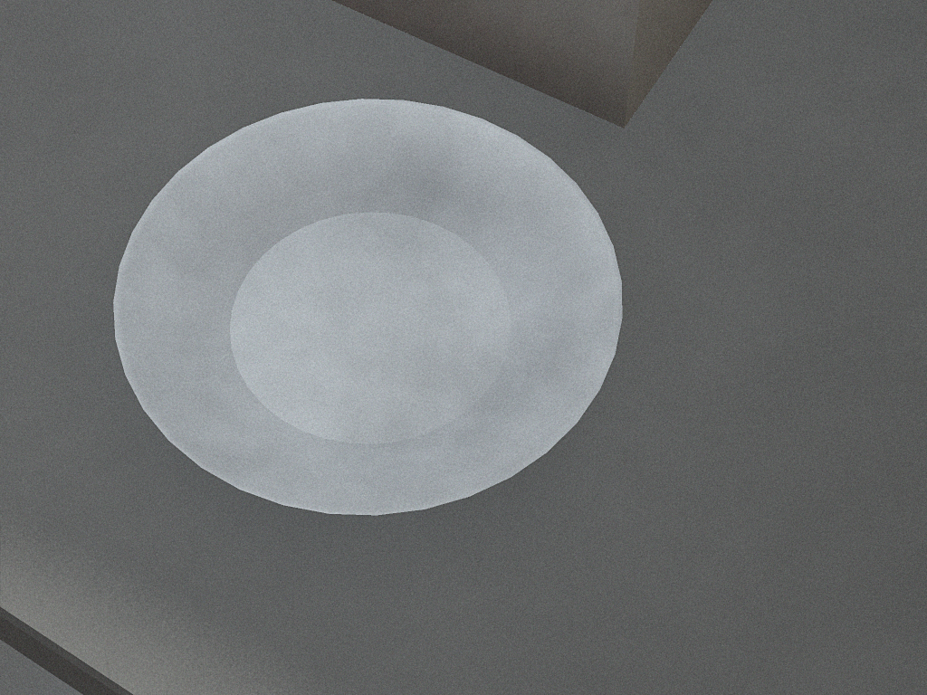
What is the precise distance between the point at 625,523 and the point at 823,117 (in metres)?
0.198

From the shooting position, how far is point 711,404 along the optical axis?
0.671 meters

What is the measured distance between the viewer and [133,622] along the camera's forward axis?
0.623 m

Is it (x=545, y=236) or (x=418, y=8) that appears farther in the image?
(x=418, y=8)

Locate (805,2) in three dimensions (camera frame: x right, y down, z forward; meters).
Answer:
(0.138, -0.140, 0.778)

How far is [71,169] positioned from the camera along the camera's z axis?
2.384ft

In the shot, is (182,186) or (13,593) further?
(182,186)

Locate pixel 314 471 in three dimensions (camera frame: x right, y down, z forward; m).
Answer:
(-0.050, 0.041, 0.640)

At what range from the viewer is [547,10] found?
0.712m

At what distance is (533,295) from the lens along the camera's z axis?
68.6 centimetres

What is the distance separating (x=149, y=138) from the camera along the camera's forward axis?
735 millimetres

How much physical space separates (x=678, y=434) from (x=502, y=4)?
18.0 cm

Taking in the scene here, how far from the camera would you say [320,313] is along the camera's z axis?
68.6cm

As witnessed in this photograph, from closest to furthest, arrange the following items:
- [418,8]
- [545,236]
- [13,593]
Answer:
[13,593], [545,236], [418,8]

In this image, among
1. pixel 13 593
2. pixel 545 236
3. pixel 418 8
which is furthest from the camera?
pixel 418 8

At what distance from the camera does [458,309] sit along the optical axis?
0.687m

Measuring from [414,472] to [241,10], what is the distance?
0.766ft

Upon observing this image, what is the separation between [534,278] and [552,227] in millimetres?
20

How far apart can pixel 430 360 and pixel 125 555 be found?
125mm

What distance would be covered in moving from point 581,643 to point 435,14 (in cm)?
26.3

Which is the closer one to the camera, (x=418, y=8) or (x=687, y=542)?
(x=687, y=542)

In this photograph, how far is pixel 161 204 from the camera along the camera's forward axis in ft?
2.260

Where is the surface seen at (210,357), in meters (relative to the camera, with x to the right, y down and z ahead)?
(-0.088, 0.003, 0.671)
